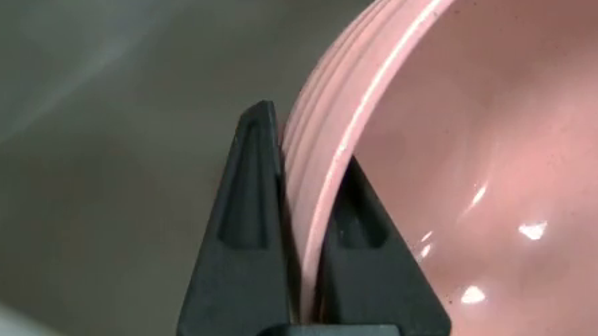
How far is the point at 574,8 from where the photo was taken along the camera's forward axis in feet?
0.42

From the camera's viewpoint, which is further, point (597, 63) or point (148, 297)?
point (148, 297)

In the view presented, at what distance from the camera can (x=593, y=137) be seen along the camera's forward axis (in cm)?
15.6

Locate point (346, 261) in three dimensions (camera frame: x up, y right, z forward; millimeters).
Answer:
(-16, 8, 76)

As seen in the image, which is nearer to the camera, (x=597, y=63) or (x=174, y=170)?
(x=597, y=63)

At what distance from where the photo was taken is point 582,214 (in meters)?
0.16

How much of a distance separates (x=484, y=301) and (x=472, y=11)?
3.92 inches

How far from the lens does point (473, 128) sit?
0.16m

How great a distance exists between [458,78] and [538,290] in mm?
79

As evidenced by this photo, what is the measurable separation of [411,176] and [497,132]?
1.40 inches

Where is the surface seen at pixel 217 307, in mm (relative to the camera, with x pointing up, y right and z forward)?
(-21, -12, 66)

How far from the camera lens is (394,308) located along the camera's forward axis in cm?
6.9

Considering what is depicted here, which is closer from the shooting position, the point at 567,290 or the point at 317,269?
the point at 317,269

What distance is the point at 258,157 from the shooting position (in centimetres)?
9.4

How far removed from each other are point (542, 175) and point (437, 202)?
0.04 meters

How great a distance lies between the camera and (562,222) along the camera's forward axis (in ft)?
0.53

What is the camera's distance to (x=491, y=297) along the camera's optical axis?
16.4cm

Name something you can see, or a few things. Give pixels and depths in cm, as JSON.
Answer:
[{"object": "pink bowl", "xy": [526, 140], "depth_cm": 16.1}]
